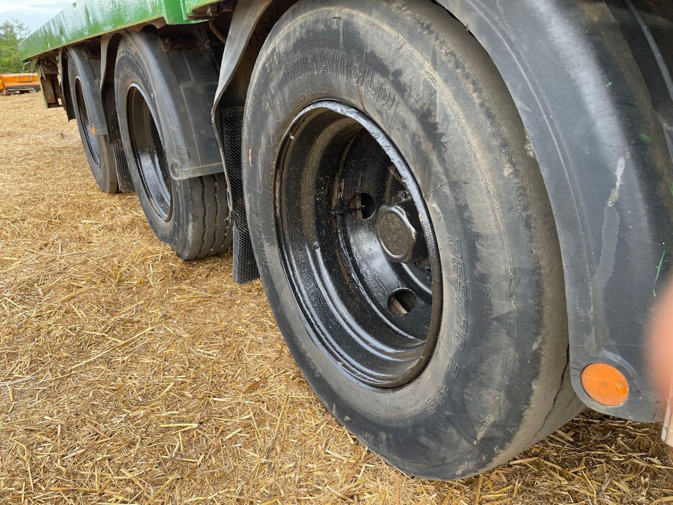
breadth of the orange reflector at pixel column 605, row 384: 0.074 metres.
